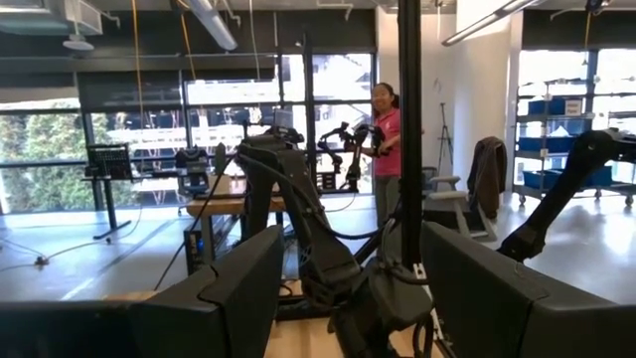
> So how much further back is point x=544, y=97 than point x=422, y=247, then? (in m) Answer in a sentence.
The extra depth of point x=544, y=97 over point x=422, y=247 is 4.24 m.
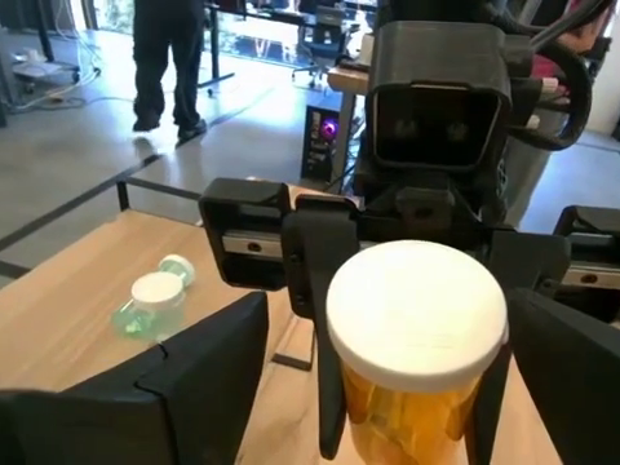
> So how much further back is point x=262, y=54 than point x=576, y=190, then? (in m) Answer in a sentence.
The extra depth of point x=262, y=54 over point x=576, y=190 is 1.30 m.
